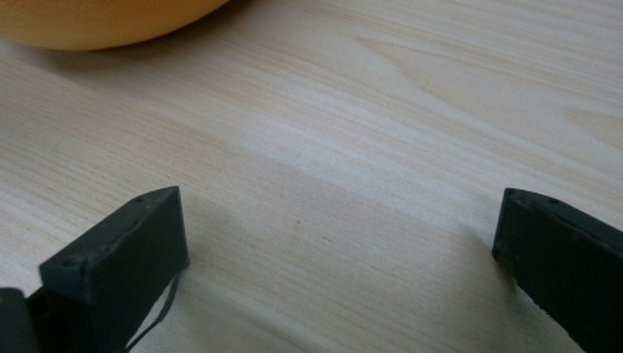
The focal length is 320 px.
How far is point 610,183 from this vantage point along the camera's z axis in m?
0.11

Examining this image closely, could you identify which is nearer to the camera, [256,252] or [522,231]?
[522,231]

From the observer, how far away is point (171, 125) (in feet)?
0.40

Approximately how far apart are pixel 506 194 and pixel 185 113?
0.366ft

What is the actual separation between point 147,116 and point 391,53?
0.10m

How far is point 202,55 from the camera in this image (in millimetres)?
138

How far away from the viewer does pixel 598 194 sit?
10.9 cm

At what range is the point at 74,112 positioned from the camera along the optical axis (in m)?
0.12

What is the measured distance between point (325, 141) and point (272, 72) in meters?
0.04

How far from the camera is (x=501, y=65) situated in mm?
136

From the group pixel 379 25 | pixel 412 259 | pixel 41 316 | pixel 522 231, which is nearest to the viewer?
pixel 41 316

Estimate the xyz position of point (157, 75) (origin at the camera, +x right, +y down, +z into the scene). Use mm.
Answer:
(-64, -42, 132)

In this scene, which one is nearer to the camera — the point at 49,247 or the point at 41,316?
the point at 41,316

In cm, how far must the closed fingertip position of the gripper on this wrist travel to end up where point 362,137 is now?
2.6

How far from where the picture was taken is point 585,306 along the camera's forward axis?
6.3cm

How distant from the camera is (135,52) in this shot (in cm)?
13.9

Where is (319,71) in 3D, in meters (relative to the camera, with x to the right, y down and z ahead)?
(0.004, -0.044, 0.134)

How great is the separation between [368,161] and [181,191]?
6.6 cm

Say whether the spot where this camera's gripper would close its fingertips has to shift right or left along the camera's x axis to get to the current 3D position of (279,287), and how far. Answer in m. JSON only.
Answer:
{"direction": "left", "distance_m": 0.018}

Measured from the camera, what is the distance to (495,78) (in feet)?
0.43

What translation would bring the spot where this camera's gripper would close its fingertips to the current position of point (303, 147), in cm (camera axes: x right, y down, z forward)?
(-1.1, -1.9, 0.5)

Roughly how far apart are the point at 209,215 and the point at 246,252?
1.8 cm

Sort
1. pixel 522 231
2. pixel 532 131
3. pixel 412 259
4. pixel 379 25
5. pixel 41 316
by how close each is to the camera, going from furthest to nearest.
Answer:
pixel 379 25, pixel 532 131, pixel 412 259, pixel 522 231, pixel 41 316

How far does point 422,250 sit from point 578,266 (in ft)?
0.14

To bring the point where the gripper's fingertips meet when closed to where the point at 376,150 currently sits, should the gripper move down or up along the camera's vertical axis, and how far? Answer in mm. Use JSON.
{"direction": "up", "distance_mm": 18}

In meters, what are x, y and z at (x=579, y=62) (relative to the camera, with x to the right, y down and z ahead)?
(0.116, -0.050, 0.137)

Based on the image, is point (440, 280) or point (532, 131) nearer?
point (440, 280)
